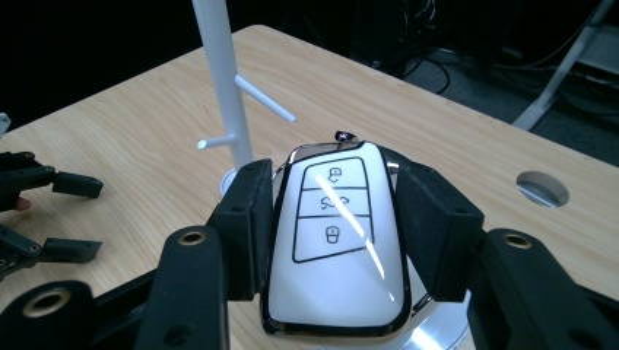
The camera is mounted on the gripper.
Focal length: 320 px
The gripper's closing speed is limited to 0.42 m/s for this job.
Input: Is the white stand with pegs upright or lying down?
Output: The stand is upright.
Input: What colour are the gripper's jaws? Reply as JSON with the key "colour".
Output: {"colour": "black"}
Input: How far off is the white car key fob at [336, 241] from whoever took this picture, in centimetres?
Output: ~9.1cm
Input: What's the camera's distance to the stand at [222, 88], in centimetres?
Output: ~23.4cm
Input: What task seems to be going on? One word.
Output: Grasping
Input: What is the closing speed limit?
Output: The closing speed limit is 0.42 m/s.
